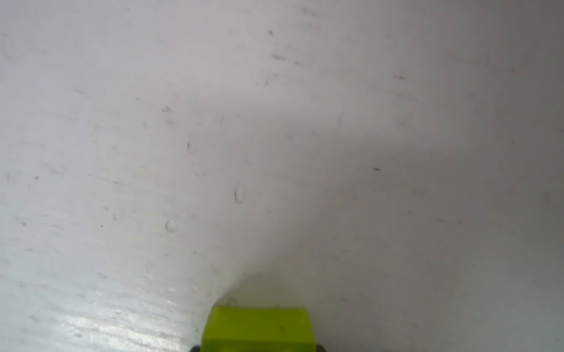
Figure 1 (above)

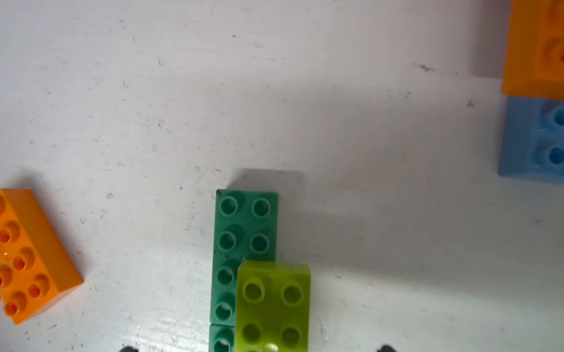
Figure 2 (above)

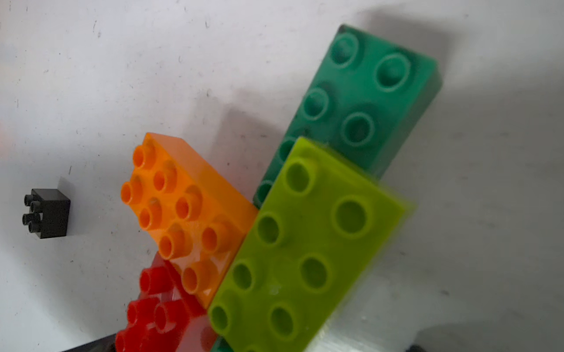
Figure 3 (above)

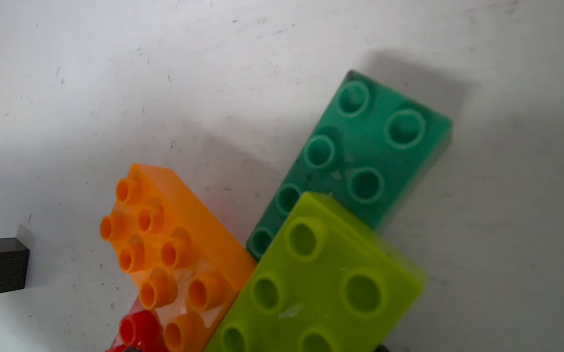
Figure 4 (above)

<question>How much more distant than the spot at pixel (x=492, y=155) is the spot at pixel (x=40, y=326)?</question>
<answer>11.2 centimetres</answer>
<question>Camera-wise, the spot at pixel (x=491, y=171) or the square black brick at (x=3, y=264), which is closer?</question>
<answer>the spot at pixel (x=491, y=171)</answer>
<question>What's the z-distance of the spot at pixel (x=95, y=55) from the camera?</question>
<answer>18.8 centimetres</answer>
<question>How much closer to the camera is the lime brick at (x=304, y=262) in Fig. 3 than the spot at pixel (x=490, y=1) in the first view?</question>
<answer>2.1 centimetres</answer>
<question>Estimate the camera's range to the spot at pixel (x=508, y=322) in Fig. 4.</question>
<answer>8.4 centimetres</answer>
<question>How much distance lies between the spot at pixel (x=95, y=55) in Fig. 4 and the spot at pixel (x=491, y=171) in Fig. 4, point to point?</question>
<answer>21.9 centimetres</answer>
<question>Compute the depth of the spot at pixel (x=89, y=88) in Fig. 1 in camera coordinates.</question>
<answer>8.7 centimetres</answer>
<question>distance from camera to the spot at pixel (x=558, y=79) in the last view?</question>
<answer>8.5 centimetres</answer>
